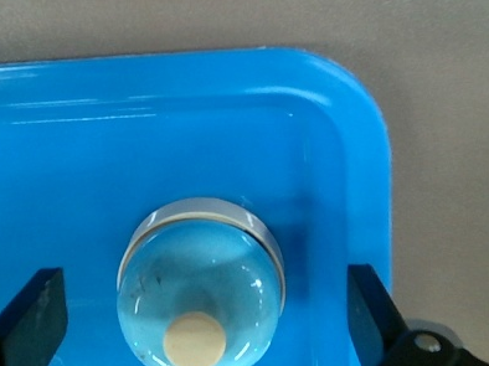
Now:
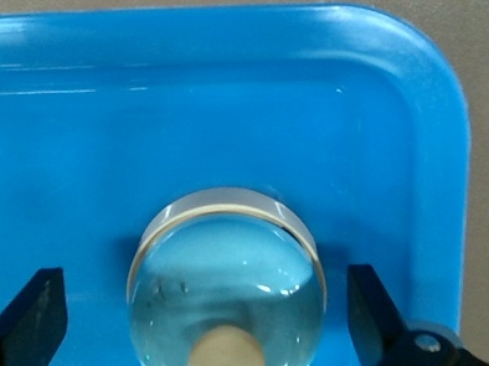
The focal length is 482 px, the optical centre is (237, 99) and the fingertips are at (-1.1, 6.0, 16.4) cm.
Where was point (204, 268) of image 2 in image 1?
[177, 265]
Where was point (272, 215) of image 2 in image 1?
[235, 219]
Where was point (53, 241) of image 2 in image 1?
[51, 244]
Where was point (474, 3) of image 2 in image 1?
[403, 37]
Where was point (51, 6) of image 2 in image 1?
[48, 50]
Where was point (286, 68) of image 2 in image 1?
[246, 98]
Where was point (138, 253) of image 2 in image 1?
[126, 254]
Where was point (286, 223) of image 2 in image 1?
[247, 227]
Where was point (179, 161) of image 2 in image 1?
[160, 176]
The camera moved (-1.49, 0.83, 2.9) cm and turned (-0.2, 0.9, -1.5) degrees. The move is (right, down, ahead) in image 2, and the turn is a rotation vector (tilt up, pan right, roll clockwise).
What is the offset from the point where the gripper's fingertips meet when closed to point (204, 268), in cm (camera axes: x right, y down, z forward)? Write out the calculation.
In image 1: (177, 265)
Lens distortion: small
With the camera's turn undone = (177, 265) rotated by (0.2, -0.9, 1.5) degrees = (165, 262)
Shift in x = 165 - 204 = -39 px
Pixels from centre = 165 - 237 = -72 px
Depth = (focal length * move right - pixels from centre * move ahead) / shift = (482 * (-1.49) - (-72) * 2.9) / (-39) = (-718.18 - (-208.8)) / (-39) = -509.38 / (-39) = 13.1 cm
Right of the camera = (x - centre x) * depth / focal length = (204 - 237) * 13.1 / 482 = -0.9 cm
Down from the camera = (y - centre y) * depth / focal length = (268 - 99) * 13.1 / 482 = 4.6 cm
Offset = (right, down, depth) - fingertips = (-0.9, 4.6, 13.1) - (-1.1, 6.0, 16.4) = (0.2, -1.4, -3.3) cm
Between the fingers? maybe
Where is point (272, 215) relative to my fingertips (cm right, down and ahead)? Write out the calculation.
In image 1: (235, 219)
Lens distortion: small
With the camera's turn undone = (235, 219) rotated by (0.2, -0.9, 1.5) degrees = (224, 217)
Shift in x = 224 - 272 = -48 px
Pixels from centre = 224 - 237 = -13 px
Depth = (focal length * move right - pixels from centre * move ahead) / shift = (482 * (-1.49) - (-13) * 2.9) / (-48) = (-718.18 - (-37.7)) / (-48) = -680.48 / (-48) = 14.2 cm
Right of the camera = (x - centre x) * depth / focal length = (272 - 237) * 14.2 / 482 = 1.0 cm
Down from the camera = (y - centre y) * depth / focal length = (215 - 99) * 14.2 / 482 = 3.4 cm
Offset = (right, down, depth) - fingertips = (1.0, 3.4, 14.2) - (-1.1, 6.0, 16.4) = (2.1, -2.6, -2.2) cm
Between the fingers? no
